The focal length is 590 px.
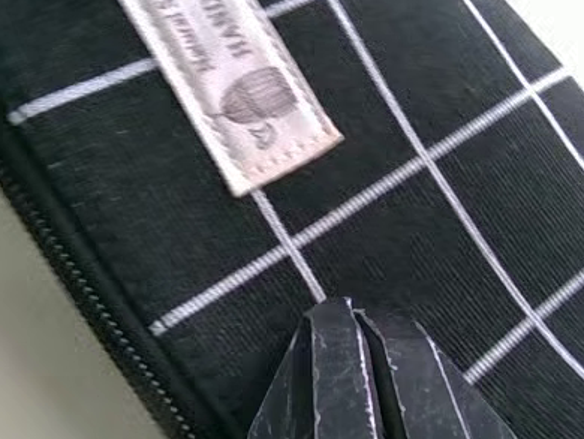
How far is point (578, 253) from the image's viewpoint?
0.401 feet

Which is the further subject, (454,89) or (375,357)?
(454,89)

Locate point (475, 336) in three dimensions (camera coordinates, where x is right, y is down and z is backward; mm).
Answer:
(34, 22, -107)

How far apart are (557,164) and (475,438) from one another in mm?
86

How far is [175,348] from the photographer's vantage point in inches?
3.44

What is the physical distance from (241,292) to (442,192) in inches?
1.83

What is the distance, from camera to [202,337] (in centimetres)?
9.0

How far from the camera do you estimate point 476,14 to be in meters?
0.137

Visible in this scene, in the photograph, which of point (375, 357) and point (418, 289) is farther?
point (418, 289)

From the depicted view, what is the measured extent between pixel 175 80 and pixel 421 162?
49mm

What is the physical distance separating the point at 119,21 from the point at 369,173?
0.052m

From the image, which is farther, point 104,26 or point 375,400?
point 104,26

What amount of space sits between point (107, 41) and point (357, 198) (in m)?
0.051

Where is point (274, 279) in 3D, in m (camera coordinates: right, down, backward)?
(-0.003, 0.010, -0.099)

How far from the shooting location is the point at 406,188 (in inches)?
4.48

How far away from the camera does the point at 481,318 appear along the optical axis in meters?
0.109

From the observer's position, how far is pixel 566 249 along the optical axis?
122 mm

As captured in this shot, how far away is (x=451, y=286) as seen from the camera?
0.359 ft

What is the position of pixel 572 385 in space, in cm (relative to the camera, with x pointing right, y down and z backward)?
(5.4, 3.2, -10.9)

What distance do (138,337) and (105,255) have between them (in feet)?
0.044

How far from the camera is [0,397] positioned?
0.095 m
